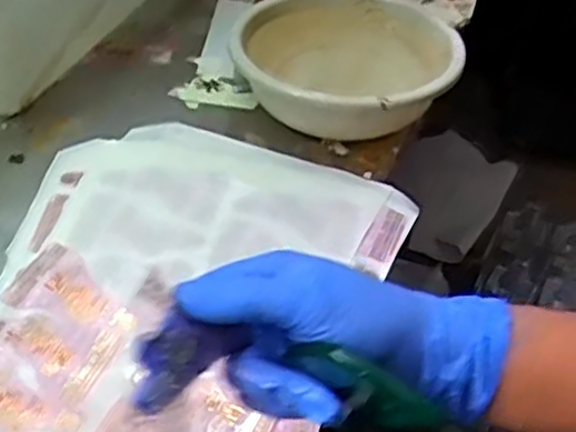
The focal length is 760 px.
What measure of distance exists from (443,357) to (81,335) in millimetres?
253

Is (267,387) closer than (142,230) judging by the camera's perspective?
Yes

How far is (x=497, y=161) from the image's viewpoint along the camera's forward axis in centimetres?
164.1

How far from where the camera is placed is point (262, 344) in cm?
35.0

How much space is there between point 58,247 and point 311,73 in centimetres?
29.2

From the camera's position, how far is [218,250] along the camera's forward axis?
0.547m

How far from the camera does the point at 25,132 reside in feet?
2.126

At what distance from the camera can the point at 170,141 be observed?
0.636m

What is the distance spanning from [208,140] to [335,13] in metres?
0.163

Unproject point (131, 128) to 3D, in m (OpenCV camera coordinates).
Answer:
(-0.131, -0.073, 0.641)

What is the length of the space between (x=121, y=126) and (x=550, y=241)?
70.0 cm

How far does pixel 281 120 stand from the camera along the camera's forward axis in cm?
65.1

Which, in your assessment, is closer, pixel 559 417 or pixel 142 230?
pixel 559 417

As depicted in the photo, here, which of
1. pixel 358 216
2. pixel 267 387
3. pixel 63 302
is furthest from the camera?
pixel 358 216

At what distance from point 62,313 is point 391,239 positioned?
0.248m

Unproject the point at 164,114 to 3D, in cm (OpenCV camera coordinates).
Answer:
(-10.8, -8.7, 66.9)

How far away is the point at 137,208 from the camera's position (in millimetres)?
572

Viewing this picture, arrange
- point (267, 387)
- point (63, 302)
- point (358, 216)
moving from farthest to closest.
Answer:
point (358, 216), point (63, 302), point (267, 387)

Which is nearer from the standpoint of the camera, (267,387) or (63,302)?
(267,387)

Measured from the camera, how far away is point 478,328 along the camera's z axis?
0.344 m

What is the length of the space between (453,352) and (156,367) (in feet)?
0.433

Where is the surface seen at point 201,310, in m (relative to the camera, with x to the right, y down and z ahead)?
(-0.037, 0.040, 0.322)

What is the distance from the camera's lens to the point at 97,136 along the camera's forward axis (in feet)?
2.075
